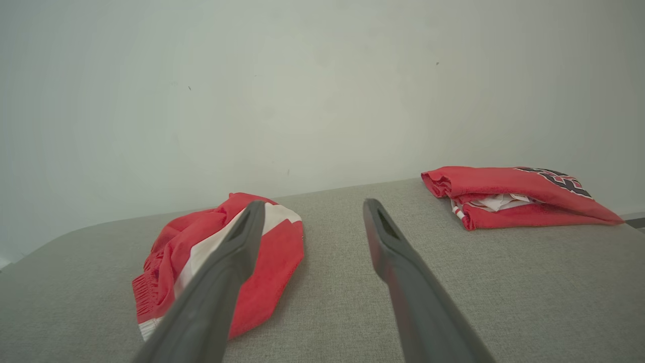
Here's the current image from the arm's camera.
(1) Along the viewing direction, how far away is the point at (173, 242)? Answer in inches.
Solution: Roughly 9.8 in from the viewpoint.
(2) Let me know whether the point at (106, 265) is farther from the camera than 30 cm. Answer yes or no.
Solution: Yes
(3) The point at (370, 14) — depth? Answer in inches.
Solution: The depth is 20.1 in.
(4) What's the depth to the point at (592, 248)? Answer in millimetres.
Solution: Looks like 259 mm.
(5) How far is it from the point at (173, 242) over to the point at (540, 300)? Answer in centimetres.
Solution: 35.7 cm
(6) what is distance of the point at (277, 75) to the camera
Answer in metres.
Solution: It's roughly 0.563 m from the lens.
